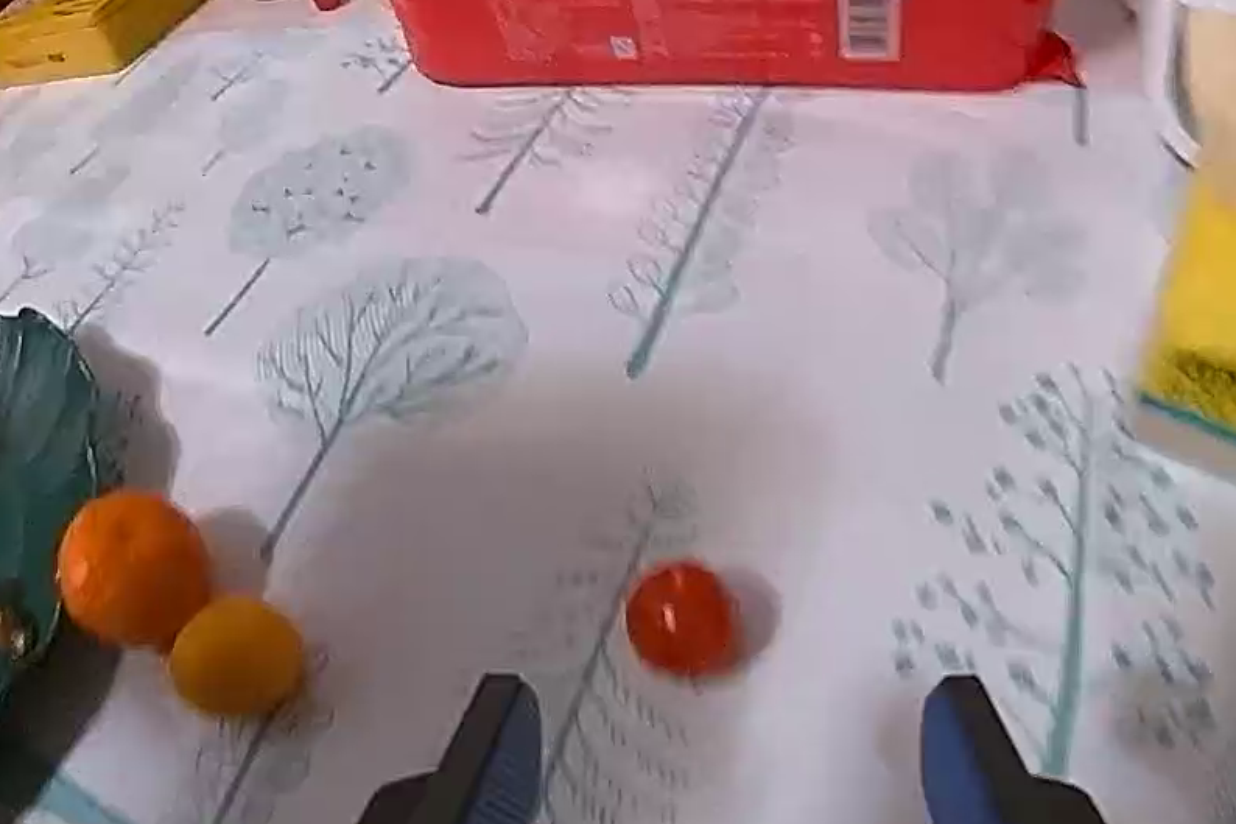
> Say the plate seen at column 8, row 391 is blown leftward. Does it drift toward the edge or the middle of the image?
The edge
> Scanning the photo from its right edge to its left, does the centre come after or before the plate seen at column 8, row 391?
Before
